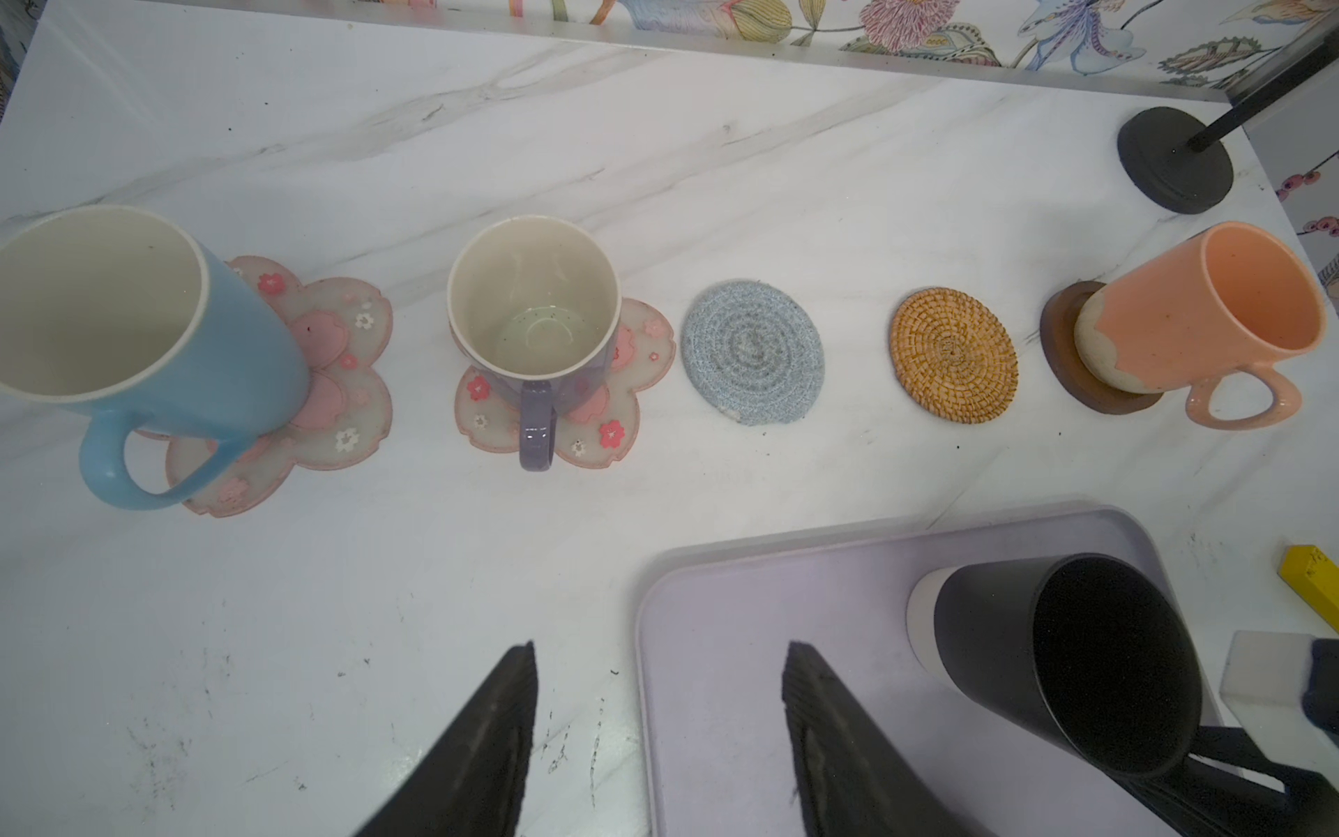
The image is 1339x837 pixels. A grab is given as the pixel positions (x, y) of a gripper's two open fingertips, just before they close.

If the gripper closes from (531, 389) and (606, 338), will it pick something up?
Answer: No

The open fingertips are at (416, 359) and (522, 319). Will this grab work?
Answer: Yes

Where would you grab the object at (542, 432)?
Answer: [[499, 411], [633, 318]]

